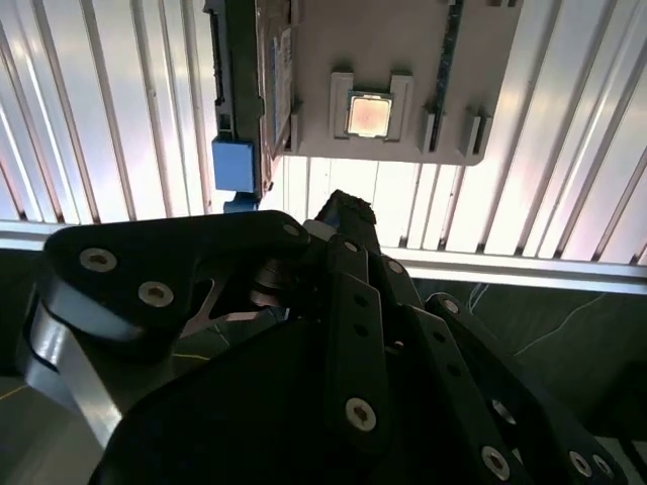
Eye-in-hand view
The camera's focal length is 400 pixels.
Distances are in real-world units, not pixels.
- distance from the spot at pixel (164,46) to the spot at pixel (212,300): 11.8 inches
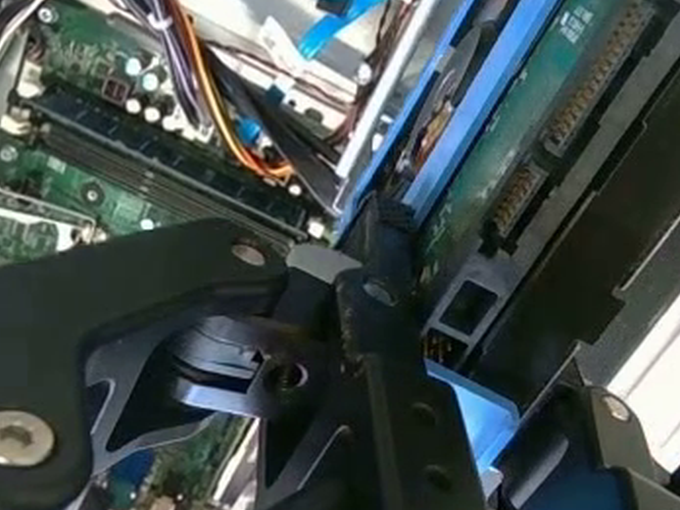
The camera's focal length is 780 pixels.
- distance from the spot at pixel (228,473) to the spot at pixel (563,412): 11.0 inches
